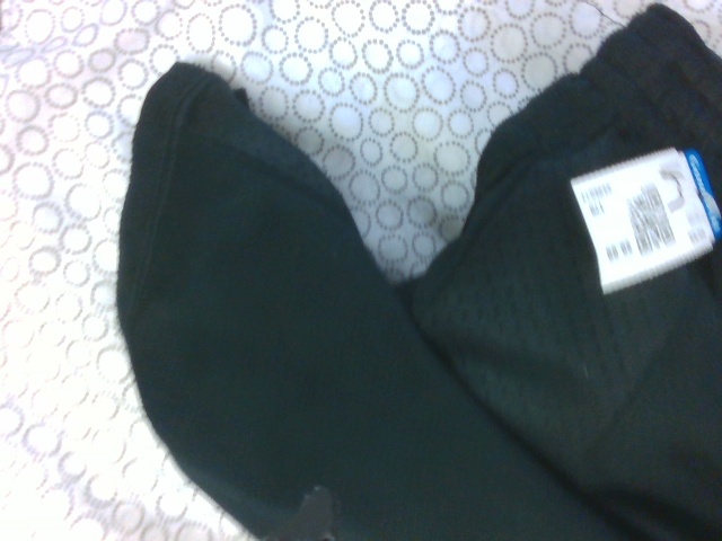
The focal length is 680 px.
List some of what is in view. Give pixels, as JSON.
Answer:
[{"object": "white printed tag", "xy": [643, 221]}, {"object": "black fabric", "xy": [281, 372]}]

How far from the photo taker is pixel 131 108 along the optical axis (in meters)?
0.294

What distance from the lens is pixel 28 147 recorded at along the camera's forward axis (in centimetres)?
29.1

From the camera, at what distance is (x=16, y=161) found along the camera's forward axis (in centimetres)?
29.1

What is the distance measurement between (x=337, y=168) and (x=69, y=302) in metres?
0.128

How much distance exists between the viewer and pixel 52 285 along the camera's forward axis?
29.3 centimetres

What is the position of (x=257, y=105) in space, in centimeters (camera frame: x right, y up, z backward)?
(-4.6, 6.9, -30.0)

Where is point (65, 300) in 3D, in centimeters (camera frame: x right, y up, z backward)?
(-12.6, -1.6, -29.3)

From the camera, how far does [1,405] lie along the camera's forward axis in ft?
0.959

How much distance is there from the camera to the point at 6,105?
0.953ft

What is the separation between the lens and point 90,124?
0.292 meters

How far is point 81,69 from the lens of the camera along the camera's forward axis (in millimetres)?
292

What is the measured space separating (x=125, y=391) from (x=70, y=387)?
0.077ft
